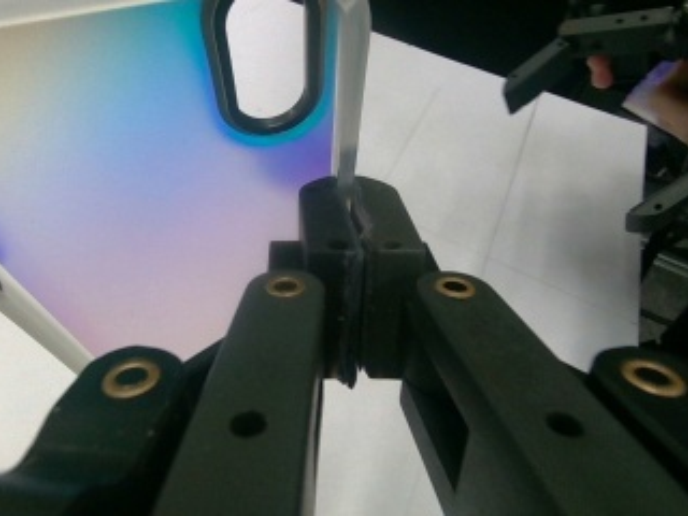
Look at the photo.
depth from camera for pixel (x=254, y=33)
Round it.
approximately 0.47m
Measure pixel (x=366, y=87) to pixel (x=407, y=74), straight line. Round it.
approximately 0.05m
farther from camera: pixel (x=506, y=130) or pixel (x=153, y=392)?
pixel (x=506, y=130)
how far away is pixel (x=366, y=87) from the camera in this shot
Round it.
approximately 0.45m
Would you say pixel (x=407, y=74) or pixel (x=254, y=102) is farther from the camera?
pixel (x=407, y=74)
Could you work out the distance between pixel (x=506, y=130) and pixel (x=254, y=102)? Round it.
approximately 0.23m
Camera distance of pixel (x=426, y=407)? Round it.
approximately 0.08m
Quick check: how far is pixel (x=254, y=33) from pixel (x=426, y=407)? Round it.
approximately 0.48m
